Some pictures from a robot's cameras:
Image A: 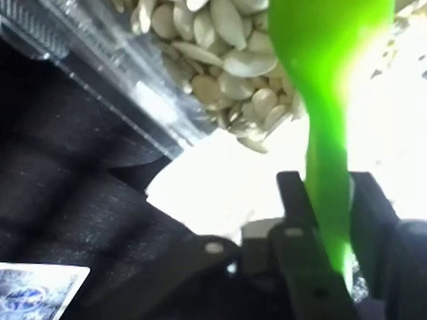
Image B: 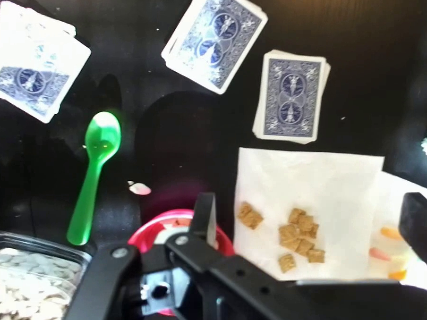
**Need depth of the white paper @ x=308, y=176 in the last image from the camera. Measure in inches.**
approx. 15.1 inches

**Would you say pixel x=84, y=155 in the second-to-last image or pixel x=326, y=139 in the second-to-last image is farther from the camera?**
pixel x=84, y=155 in the second-to-last image

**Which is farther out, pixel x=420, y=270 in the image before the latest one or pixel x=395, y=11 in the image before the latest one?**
pixel x=395, y=11 in the image before the latest one

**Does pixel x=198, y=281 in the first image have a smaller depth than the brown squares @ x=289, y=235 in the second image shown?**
yes

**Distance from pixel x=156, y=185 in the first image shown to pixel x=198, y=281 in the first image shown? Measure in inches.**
approx. 8.2 inches

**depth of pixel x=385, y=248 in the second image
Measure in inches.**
approx. 16.1 inches

